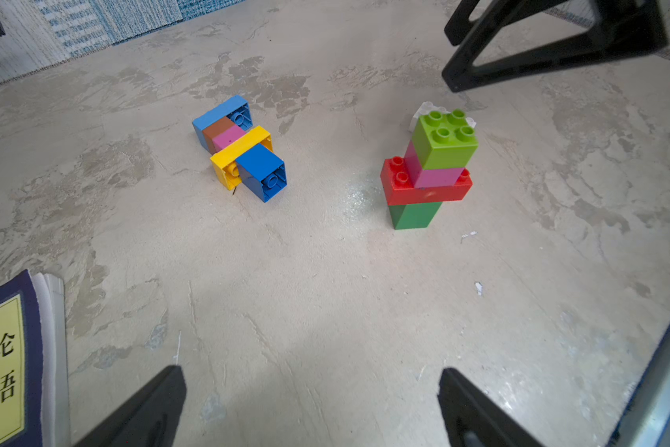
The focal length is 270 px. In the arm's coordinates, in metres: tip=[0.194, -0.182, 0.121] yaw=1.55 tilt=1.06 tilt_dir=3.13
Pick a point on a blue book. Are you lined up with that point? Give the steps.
Blue book: at (7, 333)
Spot straight below the gripper: (317, 398)
Offset right in the image ≈ -0.223 m
Offset up in the image ≈ 0.037 m
Image right, in the arm's axes = (cos(yaw), sin(yaw)) = (cos(1.55), sin(1.55)) = (0.021, 1.000)
Image up, in the arm's axes = (-sin(yaw), cos(yaw)) = (-1.000, 0.021)
Move = offset right * image right + offset up * image up = -0.223 * (0.021, 1.000) + 0.037 * (-1.000, 0.021) = (-0.042, -0.222) m
Target = tip + move = (0.194, -0.182) + (-0.042, -0.222) = (0.152, -0.404) m
Length of the move = sqrt((-0.042)^2 + (-0.222)^2) = 0.226 m
Lined up (within 0.02 m)? 0.226 >= 0.02, so no
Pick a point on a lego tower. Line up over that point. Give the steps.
Lego tower: at (425, 178)
Spot straight below the gripper: (317, 398)
Offset right in the image ≈ 0.079 m
Offset up in the image ≈ 0.123 m
Image right, in the arm's axes = (cos(yaw), sin(yaw)) = (cos(1.55), sin(1.55)) = (0.021, 1.000)
Image up, in the arm's axes = (-sin(yaw), cos(yaw)) = (-1.000, 0.021)
Move = offset right * image right + offset up * image up = 0.079 * (0.021, 1.000) + 0.123 * (-1.000, 0.021) = (-0.121, 0.082) m
Target = tip + move = (0.194, -0.182) + (-0.121, 0.082) = (0.073, -0.100) m
Length of the move = sqrt((-0.121)^2 + 0.082^2) = 0.146 m
Lined up to begin with (within 0.02 m)? 0.146 >= 0.02, so no
